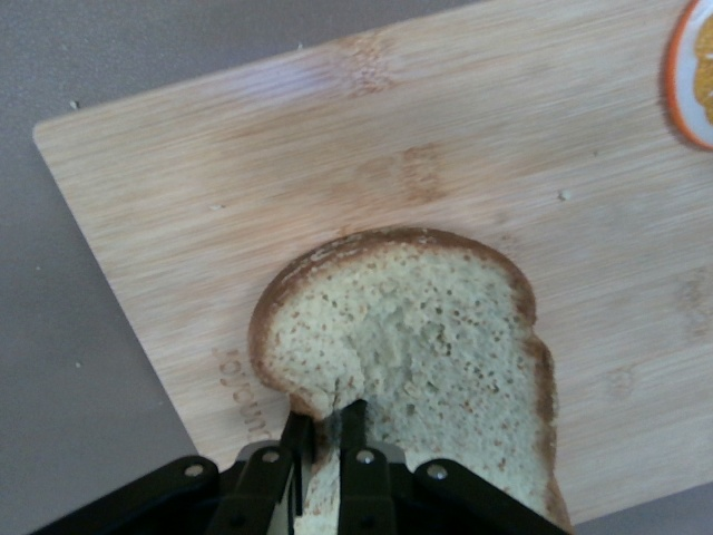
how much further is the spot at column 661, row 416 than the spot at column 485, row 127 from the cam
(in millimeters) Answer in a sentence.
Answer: The range offset of the spot at column 661, row 416 beyond the spot at column 485, row 127 is 58 millimetres.
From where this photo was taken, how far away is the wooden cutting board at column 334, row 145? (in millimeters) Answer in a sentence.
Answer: Relative to the camera, the wooden cutting board at column 334, row 145 sits at a depth of 135 millimetres.
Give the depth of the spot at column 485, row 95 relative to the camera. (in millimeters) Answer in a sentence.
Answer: The spot at column 485, row 95 lies at roughly 136 millimetres from the camera.
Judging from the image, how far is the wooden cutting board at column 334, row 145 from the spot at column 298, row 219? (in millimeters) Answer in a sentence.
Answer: The distance of the wooden cutting board at column 334, row 145 from the spot at column 298, row 219 is about 26 millimetres.
